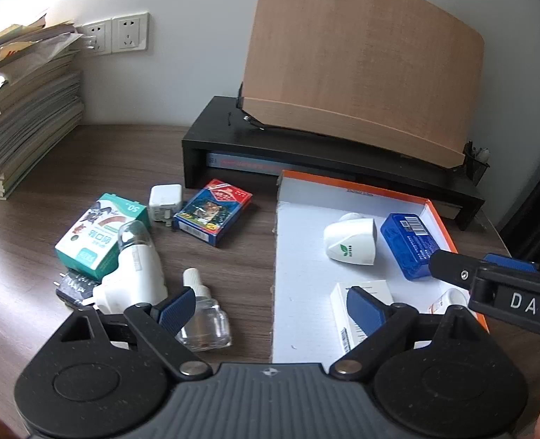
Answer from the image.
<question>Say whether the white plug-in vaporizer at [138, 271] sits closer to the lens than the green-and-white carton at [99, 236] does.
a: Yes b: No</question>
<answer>a</answer>
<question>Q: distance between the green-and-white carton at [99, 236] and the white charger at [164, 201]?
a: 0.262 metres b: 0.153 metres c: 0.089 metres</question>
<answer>c</answer>
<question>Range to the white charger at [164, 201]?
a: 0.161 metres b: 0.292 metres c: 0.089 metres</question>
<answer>b</answer>
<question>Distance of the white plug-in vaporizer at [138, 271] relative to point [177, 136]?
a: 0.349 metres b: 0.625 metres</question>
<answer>a</answer>
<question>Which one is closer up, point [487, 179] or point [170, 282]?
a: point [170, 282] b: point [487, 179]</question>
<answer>a</answer>
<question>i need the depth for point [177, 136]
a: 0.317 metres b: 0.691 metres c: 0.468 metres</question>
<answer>c</answer>
